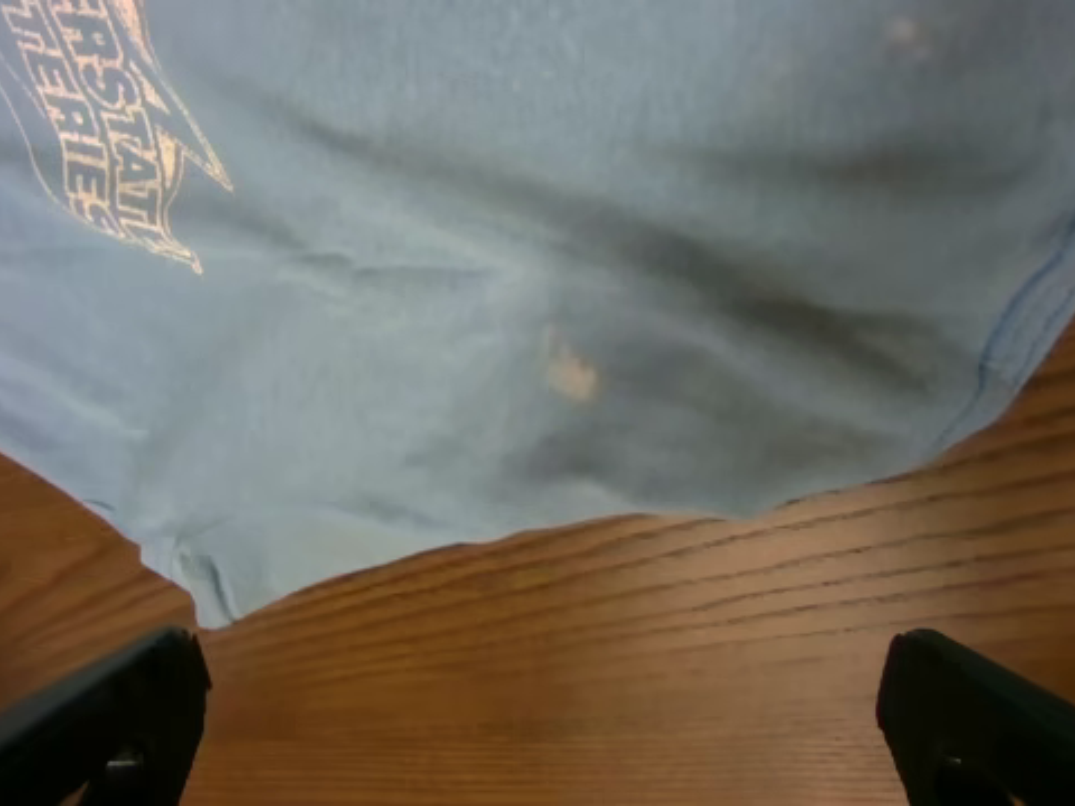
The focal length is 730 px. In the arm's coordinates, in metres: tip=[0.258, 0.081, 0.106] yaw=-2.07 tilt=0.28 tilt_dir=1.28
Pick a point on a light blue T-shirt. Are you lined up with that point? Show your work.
Light blue T-shirt: at (386, 278)
Where the gripper would land: (662, 336)
Error right in the image ≈ -0.080 m
Error up in the image ≈ 0.009 m
Image right, in the arm's axes = (cos(yaw), sin(yaw)) = (cos(-2.07), sin(-2.07)) = (-0.479, -0.878)
Image up, in the arm's axes = (-sin(yaw), cos(yaw)) = (0.878, -0.479)
Move = error right × image right + error up × image up = -0.080 × (-0.479, -0.878) + 0.009 × (0.878, -0.479) = (0.046, 0.066) m
Target = tip + move = (0.258, 0.081) + (0.046, 0.066) = (0.304, 0.147) m
Length of the move = √(0.046² + 0.066²) = 0.080 m
Lined up (within 0.02 m)? 0.080 ≥ 0.02, so no
